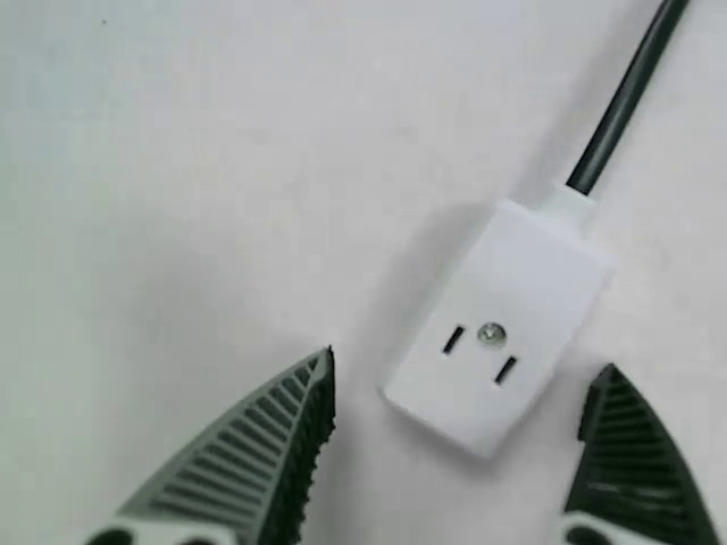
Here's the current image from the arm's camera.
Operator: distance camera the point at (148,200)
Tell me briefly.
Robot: About 14.5cm from the camera.
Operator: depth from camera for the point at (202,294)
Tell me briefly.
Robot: About 14.5cm from the camera.
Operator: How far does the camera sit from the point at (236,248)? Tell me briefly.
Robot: The depth is 14.0cm.
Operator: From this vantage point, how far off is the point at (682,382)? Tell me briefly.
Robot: 11.5cm or so.
